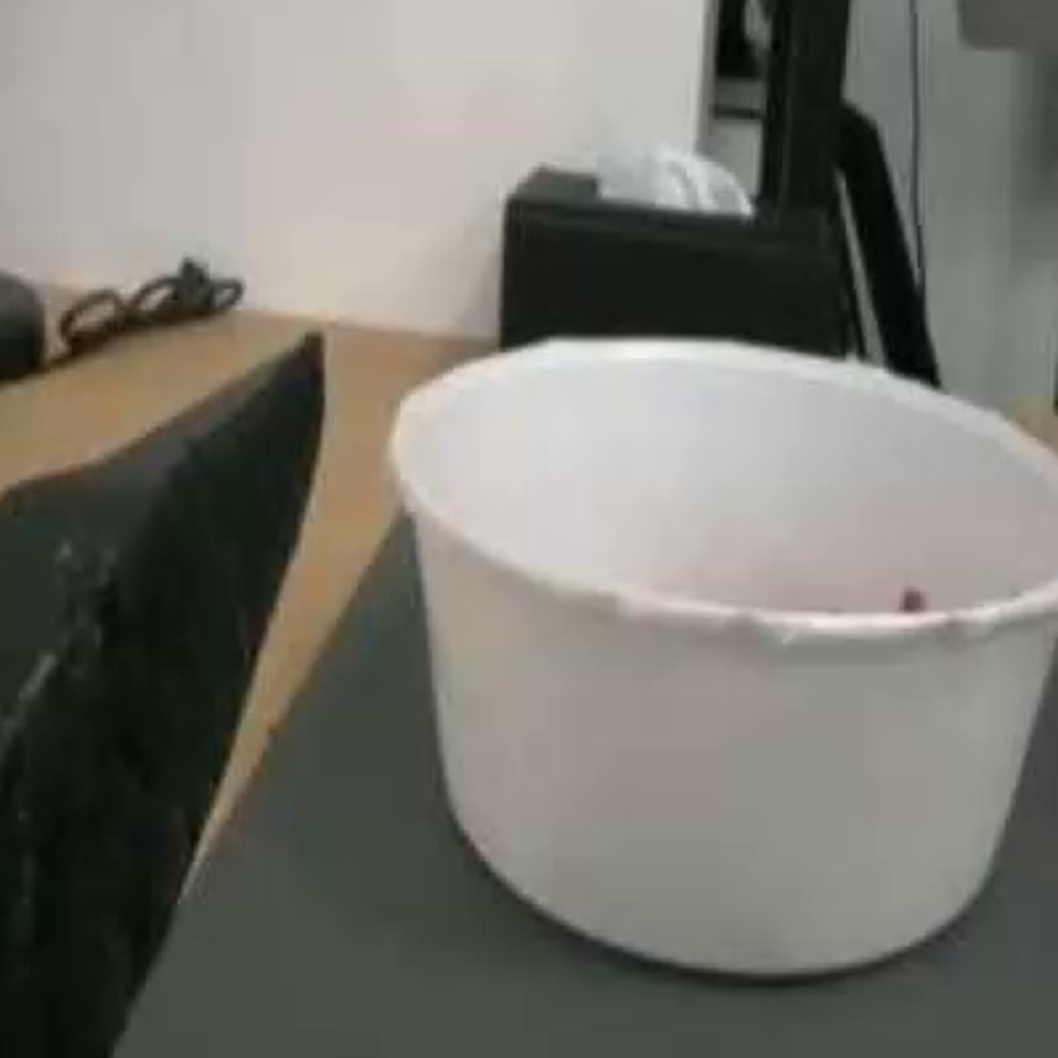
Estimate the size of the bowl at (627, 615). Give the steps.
Physical span: about 18.4 cm
Endpoints: (412, 537), (1027, 762)
Span in the image = sqrt((1027 - 412)^2 + (762 - 537)^2) = 655 px
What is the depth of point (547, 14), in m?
0.857
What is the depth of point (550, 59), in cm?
86.2
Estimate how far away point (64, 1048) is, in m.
0.084
